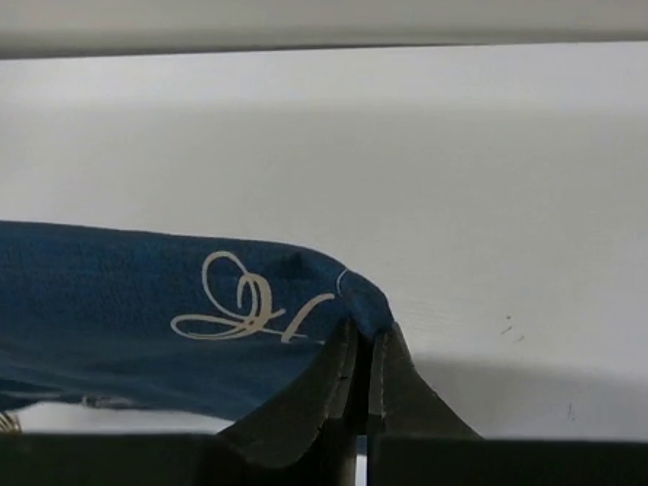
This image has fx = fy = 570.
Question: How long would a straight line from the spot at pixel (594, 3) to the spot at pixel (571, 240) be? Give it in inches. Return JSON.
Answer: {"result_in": 8.6}

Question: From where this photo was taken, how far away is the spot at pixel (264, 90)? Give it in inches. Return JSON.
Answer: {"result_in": 26.5}

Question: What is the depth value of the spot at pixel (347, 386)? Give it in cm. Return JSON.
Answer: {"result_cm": 9.9}

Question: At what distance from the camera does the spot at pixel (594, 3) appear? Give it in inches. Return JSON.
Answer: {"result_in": 19.6}

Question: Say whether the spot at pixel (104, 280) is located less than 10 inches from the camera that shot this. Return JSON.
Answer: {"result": true}

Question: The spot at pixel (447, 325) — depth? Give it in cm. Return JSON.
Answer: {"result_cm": 50.9}

